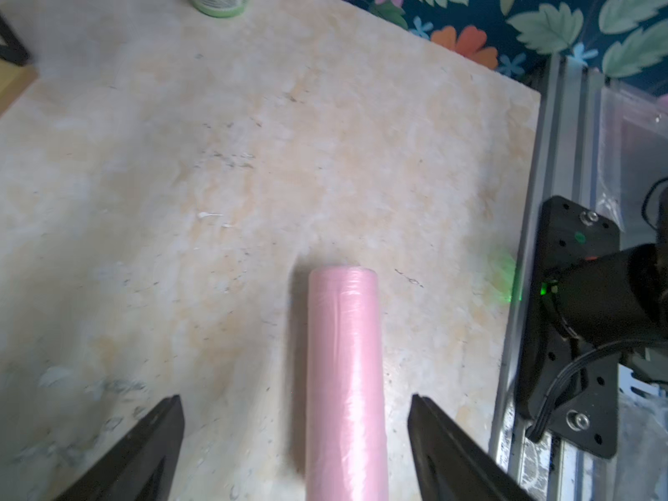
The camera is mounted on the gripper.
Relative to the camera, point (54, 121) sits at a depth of 21.5 centimeters.
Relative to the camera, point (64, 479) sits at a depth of 14.7 centimeters.
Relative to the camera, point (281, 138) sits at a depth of 26.4 centimeters.
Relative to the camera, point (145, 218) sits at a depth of 20.8 centimeters.
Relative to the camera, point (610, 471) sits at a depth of 22.8 centimeters.
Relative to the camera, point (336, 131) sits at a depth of 28.2 centimeters.
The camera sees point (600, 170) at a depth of 34.2 centimeters.
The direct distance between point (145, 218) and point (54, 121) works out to 12.1 centimeters.
